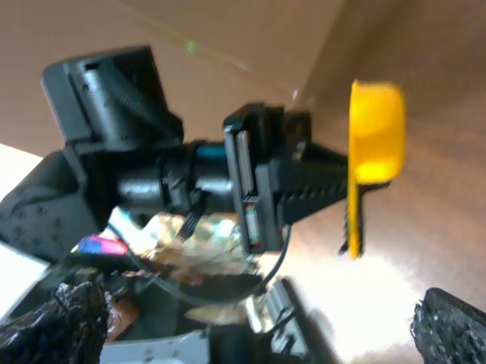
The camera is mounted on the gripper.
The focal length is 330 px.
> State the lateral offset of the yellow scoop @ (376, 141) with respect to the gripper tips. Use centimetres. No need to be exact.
right 6
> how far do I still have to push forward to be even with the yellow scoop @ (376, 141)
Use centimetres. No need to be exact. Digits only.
11
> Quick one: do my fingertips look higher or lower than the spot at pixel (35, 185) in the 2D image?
lower
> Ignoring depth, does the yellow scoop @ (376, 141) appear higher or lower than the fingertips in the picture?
higher
